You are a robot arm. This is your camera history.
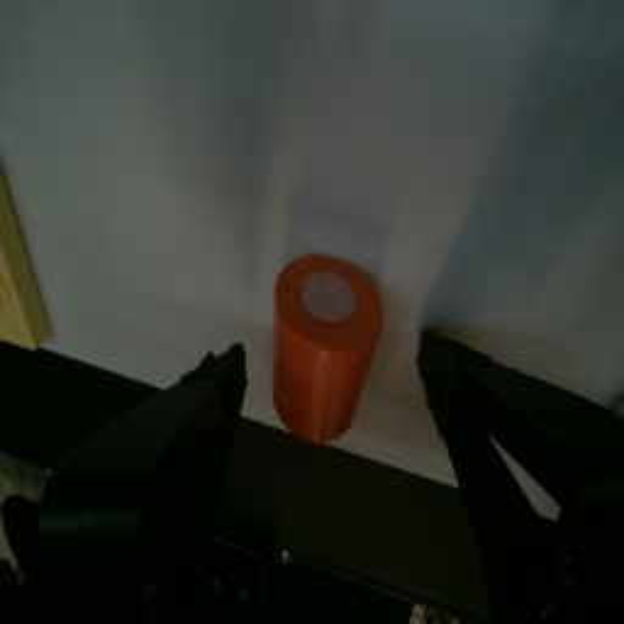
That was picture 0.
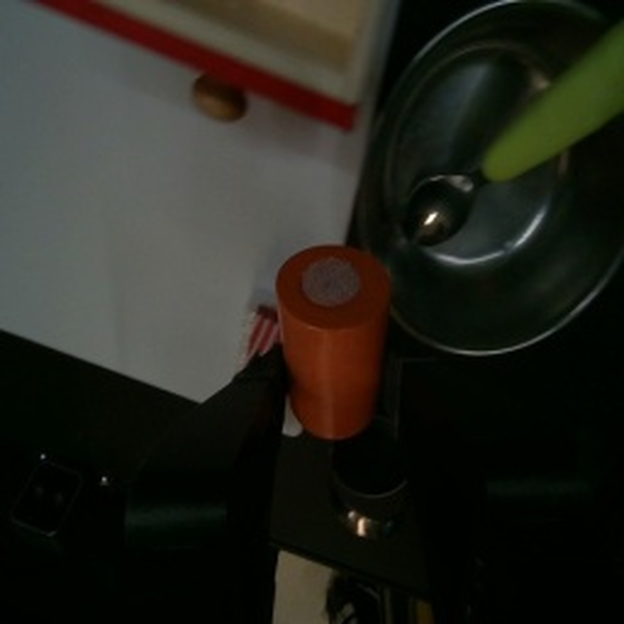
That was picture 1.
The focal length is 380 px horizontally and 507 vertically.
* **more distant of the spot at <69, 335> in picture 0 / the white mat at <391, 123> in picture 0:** The spot at <69, 335> in picture 0.
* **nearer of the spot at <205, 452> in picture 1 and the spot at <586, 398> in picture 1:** The spot at <205, 452> in picture 1.
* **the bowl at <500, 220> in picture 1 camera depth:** 7.9 inches.
